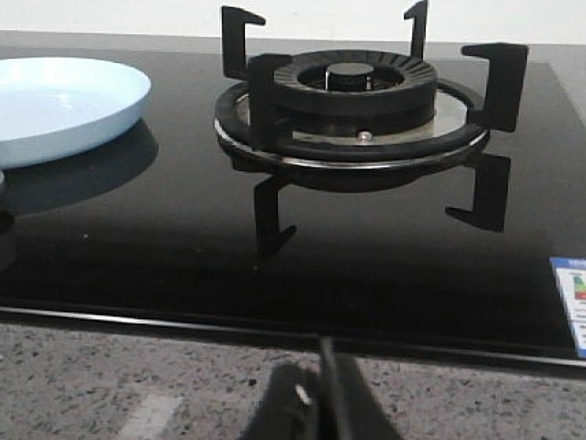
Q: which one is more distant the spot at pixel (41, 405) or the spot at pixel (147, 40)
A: spot at pixel (147, 40)
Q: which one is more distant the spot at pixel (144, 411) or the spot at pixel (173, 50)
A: spot at pixel (173, 50)
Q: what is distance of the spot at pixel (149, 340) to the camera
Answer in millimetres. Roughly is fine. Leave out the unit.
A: 246
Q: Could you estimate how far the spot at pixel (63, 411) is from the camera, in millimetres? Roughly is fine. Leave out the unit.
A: 215
